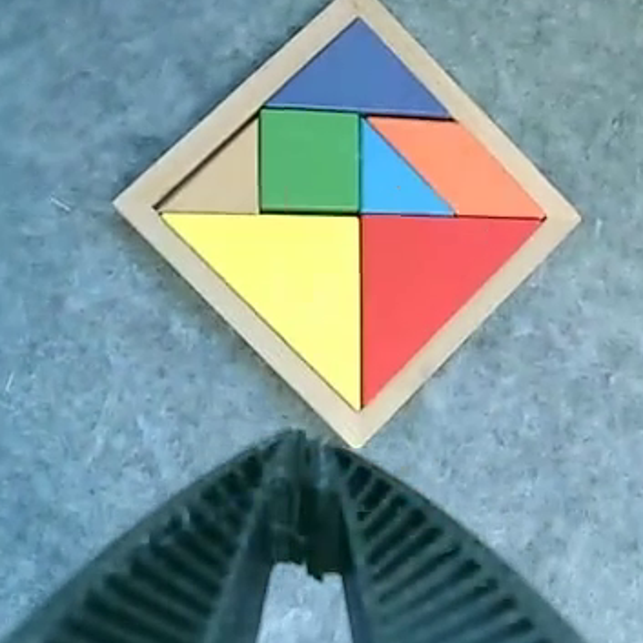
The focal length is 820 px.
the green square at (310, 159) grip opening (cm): 3.5
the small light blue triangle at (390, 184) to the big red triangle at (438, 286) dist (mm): 41
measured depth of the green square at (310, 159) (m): 0.291
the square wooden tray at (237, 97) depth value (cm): 28.9
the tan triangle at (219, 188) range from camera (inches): 11.4
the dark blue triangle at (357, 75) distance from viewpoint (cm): 29.6
